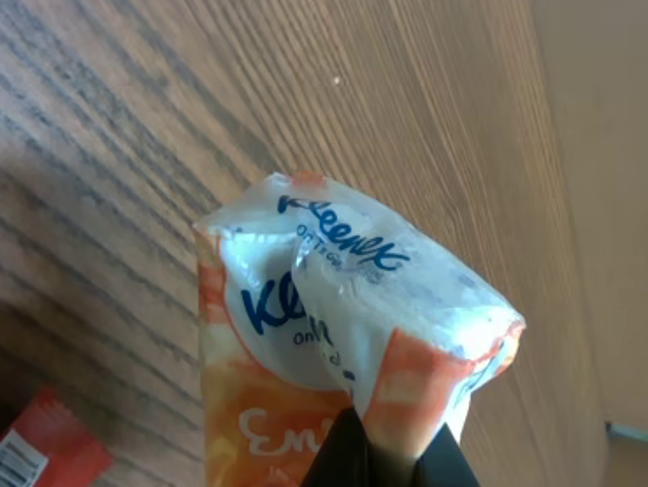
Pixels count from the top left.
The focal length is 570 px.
Input: Who's closer to the camera, the spot at pixel [259, 384] or the spot at pixel [422, 162]? Answer in a sentence.
Output: Depth-wise, of the spot at pixel [259, 384] and the spot at pixel [422, 162], the nearer is the spot at pixel [259, 384].
Input: 300 millimeters: is the spot at pixel [32, 269] farther than that from the camera?
Output: no
Input: Compared with the spot at pixel [367, 310], is the spot at pixel [552, 442] closer to the camera?
Output: no
Input: What's the camera depth reading for the spot at pixel [287, 340] (millimeters)? Answer in a sentence.
Output: The spot at pixel [287, 340] appears at a camera distance of 99 millimeters.
Input: Report the depth value at the spot at pixel [285, 229]. Answer in millimeters. Answer in a sentence.
Output: The spot at pixel [285, 229] is at a depth of 96 millimeters.
Input: How far is the spot at pixel [259, 384] to the spot at pixel [552, 442] (millimeters)? Answer in a sentence.
Output: The distance of the spot at pixel [259, 384] from the spot at pixel [552, 442] is about 454 millimeters.
